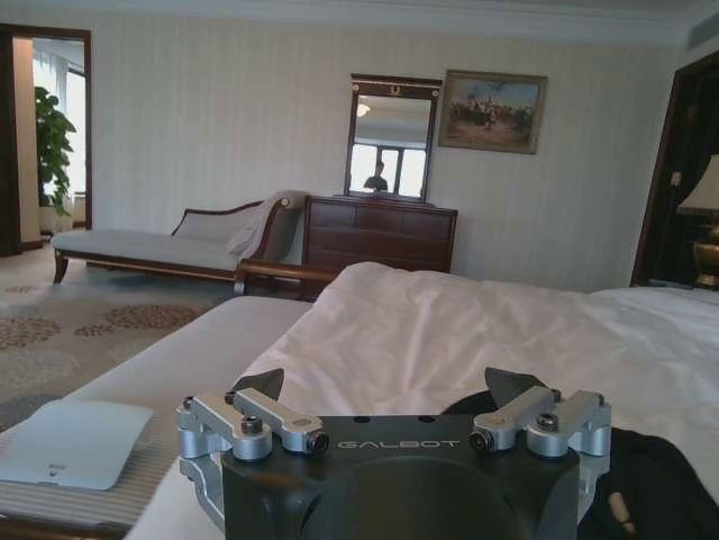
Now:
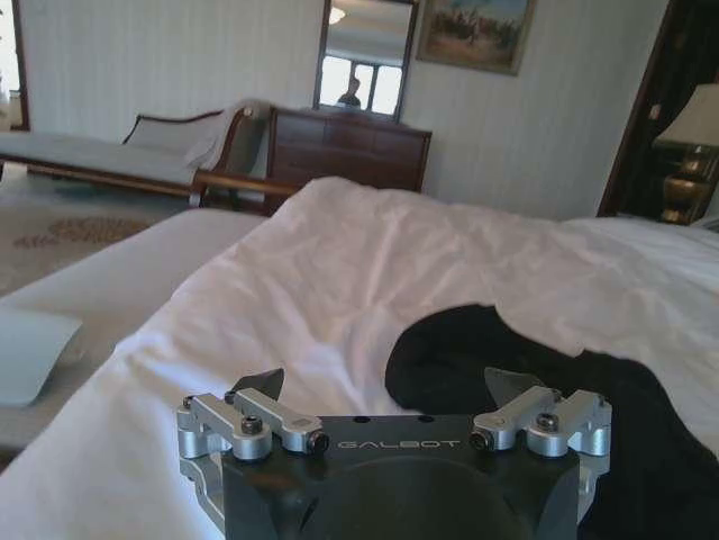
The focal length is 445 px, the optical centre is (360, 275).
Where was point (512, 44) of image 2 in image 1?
[528, 127]
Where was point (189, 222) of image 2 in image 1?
[236, 310]
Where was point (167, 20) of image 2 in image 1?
[214, 127]
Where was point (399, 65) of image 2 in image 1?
[422, 148]
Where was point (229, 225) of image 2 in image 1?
[272, 311]
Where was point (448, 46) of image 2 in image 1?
[468, 132]
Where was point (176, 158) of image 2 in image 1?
[220, 246]
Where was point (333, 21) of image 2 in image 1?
[360, 114]
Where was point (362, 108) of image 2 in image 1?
[389, 191]
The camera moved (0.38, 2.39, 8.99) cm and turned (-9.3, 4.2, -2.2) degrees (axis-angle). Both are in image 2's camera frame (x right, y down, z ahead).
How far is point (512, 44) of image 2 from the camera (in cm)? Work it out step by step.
In image 1: (528, 127)
Lens distortion: small
Without the rotation = (528, 127) rotated by (9.3, -4.2, 2.2) degrees = (509, 53)
Shift in y = 53 - 44 = 9 px, too small to triangulate
Depth ~ 333.6 cm
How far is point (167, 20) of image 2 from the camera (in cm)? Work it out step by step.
In image 1: (214, 127)
Lens distortion: small
Without the rotation = (214, 127) rotated by (9.3, -4.2, 2.2) degrees = (172, 29)
Shift in y = 29 - 20 = 9 px, too small to triangulate
Depth ~ 339.0 cm
